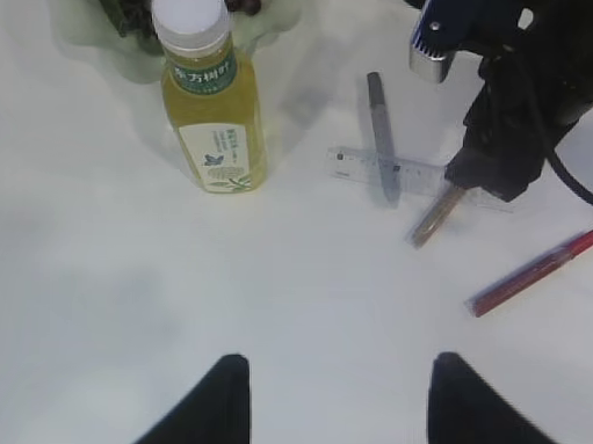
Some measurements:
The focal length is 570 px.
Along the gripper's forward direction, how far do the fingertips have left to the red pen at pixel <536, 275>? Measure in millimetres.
335
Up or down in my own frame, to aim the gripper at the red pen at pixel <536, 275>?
down
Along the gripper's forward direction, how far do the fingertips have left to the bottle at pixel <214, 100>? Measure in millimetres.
266
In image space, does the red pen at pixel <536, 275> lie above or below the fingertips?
above
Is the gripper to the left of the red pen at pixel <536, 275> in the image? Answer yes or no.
yes
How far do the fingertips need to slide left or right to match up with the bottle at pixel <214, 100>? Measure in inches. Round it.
left 3
